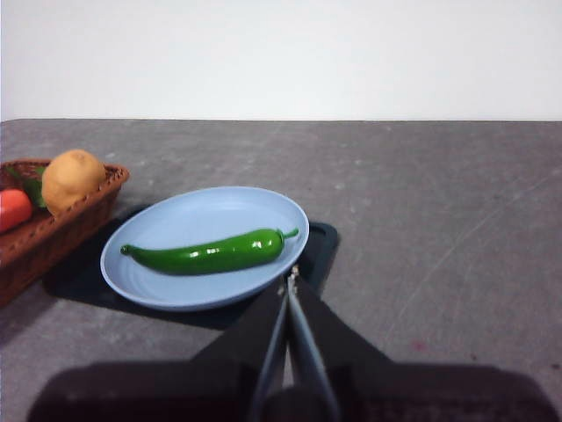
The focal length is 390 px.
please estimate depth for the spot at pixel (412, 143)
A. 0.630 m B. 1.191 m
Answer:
A
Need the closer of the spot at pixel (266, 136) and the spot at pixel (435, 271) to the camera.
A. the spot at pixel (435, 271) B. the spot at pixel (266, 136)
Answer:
A
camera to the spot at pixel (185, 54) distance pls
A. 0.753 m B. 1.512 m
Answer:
A
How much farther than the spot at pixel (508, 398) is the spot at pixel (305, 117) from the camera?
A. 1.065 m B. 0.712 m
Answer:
B
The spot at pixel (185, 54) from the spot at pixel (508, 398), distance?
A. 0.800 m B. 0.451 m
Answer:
A
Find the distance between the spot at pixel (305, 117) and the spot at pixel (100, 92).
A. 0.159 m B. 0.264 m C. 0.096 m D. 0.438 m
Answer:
D
